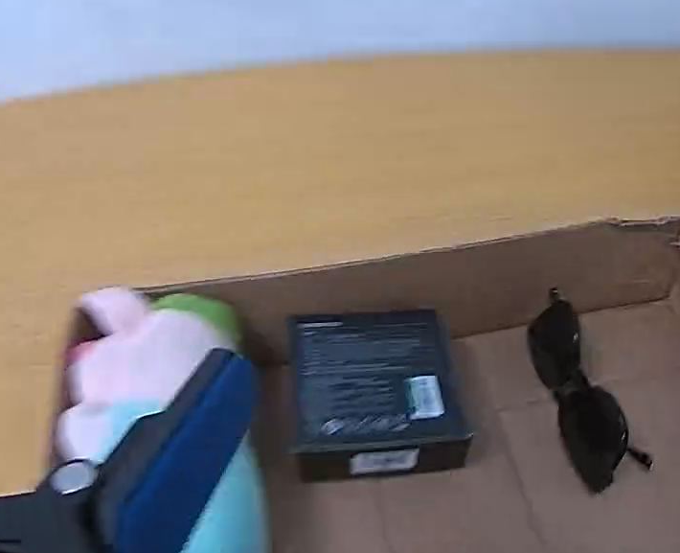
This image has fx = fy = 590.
What's the range from the camera to the pink-and-teal plush at (229,522)? No need to be exact. Answer in a sentence.

The pink-and-teal plush at (229,522) has a depth from the camera of 256 mm.

Tell me how far into the scene the cardboard box at (577,275) sits, measured from the camera. No need to be exact. Answer in a sentence.

In this image, the depth of the cardboard box at (577,275) is roughly 401 mm.

whether the wooden table at (289,150) is farther from the viewer than pixel (8,426)

Yes

